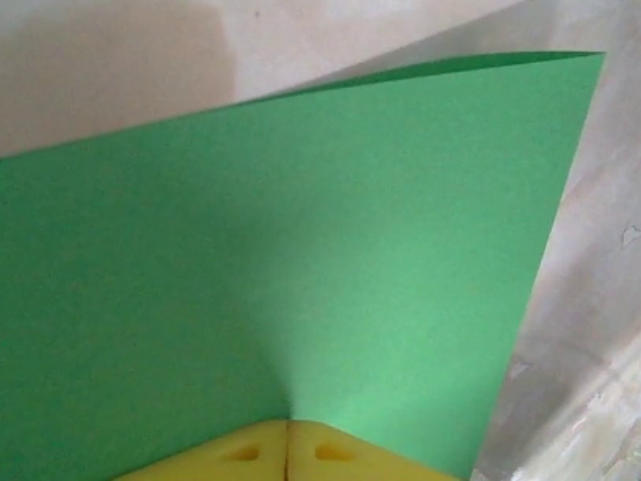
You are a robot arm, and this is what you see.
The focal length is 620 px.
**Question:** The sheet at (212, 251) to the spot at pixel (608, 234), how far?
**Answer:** Approx. 12.8 cm.

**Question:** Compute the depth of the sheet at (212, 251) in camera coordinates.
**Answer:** Approx. 6.6 cm.

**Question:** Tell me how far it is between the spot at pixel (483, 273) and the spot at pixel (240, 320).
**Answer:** Approx. 4.8 cm.

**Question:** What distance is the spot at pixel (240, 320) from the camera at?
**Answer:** Approx. 7.3 cm.

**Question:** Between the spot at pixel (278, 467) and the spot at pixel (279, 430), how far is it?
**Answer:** Approx. 1.1 cm.

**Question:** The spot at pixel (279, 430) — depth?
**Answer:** Approx. 8.6 cm.

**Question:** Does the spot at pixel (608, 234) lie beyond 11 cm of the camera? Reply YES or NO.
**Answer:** YES.

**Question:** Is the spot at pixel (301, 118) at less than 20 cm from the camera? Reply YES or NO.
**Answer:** YES.

